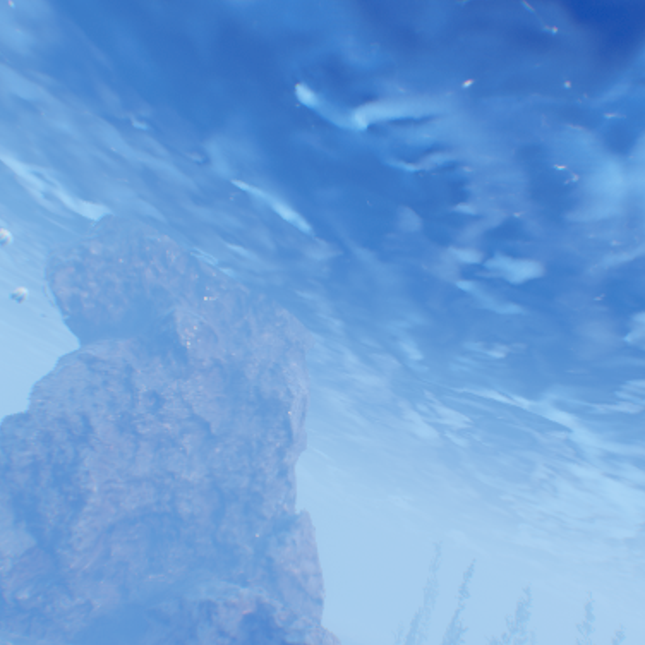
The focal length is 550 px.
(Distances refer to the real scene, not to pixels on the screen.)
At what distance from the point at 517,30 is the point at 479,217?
173 inches

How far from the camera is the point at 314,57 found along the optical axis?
1083 centimetres

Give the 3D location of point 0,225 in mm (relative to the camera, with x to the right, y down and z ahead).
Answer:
(-14406, -4113, 26853)

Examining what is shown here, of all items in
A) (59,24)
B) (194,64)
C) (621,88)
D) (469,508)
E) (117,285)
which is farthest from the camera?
(469,508)

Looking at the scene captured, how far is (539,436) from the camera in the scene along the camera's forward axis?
74.3 feet

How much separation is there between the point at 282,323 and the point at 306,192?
7.73 meters

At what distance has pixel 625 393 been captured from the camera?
16.5 meters

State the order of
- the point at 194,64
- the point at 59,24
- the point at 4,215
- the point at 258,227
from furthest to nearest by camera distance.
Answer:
the point at 4,215
the point at 258,227
the point at 59,24
the point at 194,64

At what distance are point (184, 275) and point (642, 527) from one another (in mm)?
27485

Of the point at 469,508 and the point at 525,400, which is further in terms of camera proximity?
the point at 469,508

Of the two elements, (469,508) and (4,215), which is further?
(469,508)

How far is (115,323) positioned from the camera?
19837 millimetres

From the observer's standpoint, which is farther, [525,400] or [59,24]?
[525,400]

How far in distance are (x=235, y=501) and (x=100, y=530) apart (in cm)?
419

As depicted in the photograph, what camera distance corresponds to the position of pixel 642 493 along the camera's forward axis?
77.4 feet

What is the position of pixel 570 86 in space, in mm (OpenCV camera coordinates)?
(4000, -3701, 9024)

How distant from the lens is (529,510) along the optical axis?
35.3 m

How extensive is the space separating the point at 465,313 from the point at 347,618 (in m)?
50.6

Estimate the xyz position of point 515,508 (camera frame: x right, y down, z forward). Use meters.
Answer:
(13.66, 13.23, 36.41)

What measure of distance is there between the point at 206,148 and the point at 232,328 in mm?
7455

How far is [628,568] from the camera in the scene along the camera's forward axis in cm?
3940

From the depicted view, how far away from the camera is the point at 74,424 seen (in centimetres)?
1614

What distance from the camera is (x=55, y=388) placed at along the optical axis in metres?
16.8
